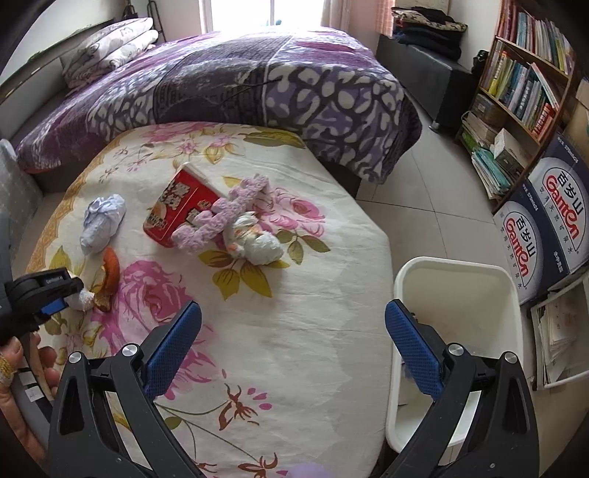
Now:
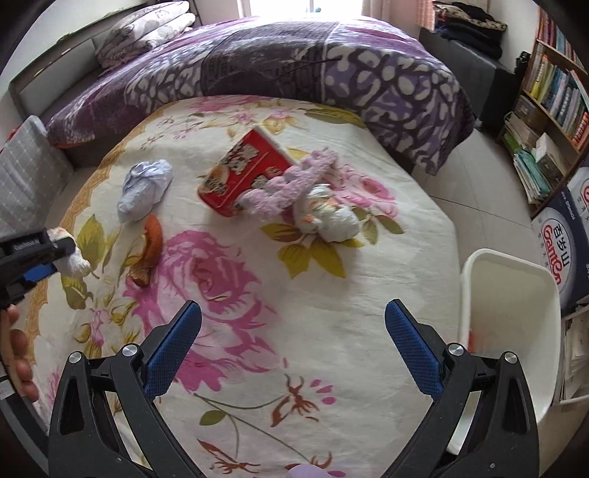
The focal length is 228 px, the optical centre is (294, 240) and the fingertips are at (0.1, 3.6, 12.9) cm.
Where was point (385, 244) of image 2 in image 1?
[310, 263]
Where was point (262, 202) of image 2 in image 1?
[188, 237]
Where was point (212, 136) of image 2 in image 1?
[159, 169]
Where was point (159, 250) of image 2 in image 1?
[116, 280]
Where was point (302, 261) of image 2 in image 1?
[233, 284]
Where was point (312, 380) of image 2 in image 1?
[248, 389]
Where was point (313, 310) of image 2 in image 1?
[244, 327]
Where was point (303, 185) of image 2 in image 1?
[227, 216]
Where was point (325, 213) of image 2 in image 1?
[247, 240]
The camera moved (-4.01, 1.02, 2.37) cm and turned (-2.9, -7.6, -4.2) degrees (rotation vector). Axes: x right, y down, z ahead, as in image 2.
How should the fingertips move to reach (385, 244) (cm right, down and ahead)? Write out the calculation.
In image 1: (310, 263)
Lens distortion: too large to triangulate
Depth ≈ 20.2 cm
Right of the camera ≈ 8.5 cm
Down from the camera ≈ 0.4 cm
Offset = (right, down, depth) − fingertips = (8.5, 0.4, 20.2) − (0.1, 3.6, 12.9) = (8.4, -3.2, 7.3) cm
If I closed now, would that point be between the fingertips? no
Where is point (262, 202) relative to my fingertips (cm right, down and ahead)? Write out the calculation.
In image 1: (188, 237)
Lens distortion: too large to triangulate
Depth ≈ 16.0 cm
Right of the camera = (x − centre x) × depth / focal length = (262 − 294) × 16.0 / 228 = -2.2 cm
Down from the camera = (y − centre y) × depth / focal length = (202 − 240) × 16.0 / 228 = -2.7 cm
Offset = (right, down, depth) − fingertips = (-2.2, -2.7, 16.0) − (0.1, 3.6, 12.9) = (-2.3, -6.3, 3.1) cm
If I closed now, would that point be between the fingertips? no
